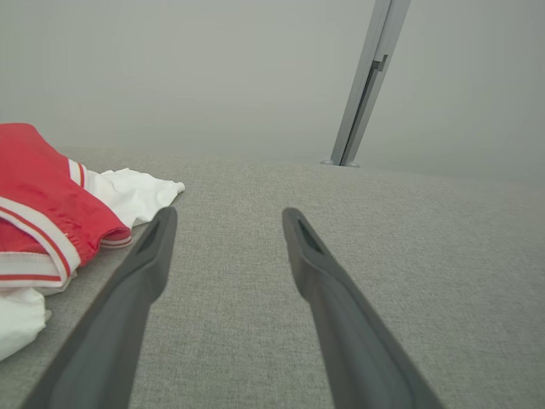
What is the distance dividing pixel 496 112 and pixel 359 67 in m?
0.359

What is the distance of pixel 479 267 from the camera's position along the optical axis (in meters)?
0.287

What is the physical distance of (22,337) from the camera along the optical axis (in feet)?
0.487

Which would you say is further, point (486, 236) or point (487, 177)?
point (487, 177)

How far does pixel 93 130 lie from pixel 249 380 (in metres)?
0.751

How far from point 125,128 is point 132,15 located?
0.866ft

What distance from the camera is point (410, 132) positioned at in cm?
73.2

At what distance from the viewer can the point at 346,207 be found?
0.342m

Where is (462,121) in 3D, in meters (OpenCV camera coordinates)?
(0.459, -0.202, 0.719)

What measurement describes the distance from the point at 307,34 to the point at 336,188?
40.2cm

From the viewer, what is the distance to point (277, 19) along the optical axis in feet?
1.875

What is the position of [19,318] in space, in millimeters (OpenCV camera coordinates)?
(-154, 71, 151)

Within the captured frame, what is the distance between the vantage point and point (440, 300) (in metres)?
0.247

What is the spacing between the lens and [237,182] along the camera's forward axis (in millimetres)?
363

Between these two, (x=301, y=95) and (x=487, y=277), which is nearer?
(x=487, y=277)

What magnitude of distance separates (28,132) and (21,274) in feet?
0.546

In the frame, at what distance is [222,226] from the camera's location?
280mm

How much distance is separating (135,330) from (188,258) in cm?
17.9

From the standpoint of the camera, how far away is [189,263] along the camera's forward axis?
0.774 ft

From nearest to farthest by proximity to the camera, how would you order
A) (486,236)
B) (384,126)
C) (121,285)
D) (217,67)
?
(121,285) → (486,236) → (217,67) → (384,126)

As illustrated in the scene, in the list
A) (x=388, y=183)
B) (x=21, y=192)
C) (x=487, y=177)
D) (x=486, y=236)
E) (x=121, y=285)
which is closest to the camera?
(x=121, y=285)

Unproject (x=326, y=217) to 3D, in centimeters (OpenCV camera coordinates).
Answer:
(5.8, 1.5, 31.7)

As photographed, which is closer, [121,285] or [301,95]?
[121,285]
